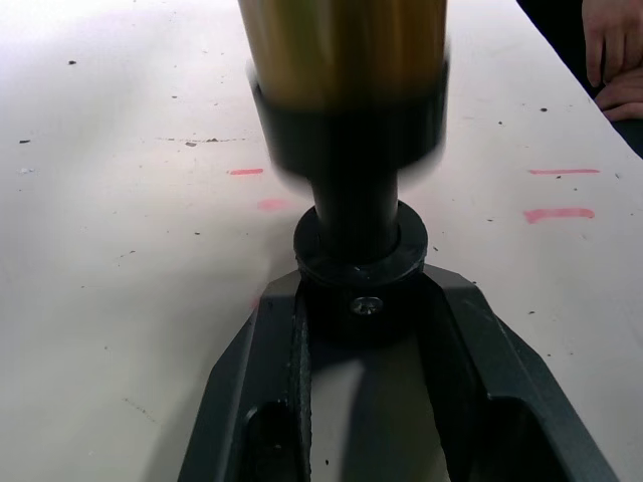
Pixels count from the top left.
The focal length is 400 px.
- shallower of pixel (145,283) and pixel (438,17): pixel (438,17)
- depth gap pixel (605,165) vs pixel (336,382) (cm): 4.9
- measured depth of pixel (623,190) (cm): 12.9
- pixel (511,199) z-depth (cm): 12.7
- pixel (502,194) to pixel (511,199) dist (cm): 0.3
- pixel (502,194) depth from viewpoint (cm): 12.8
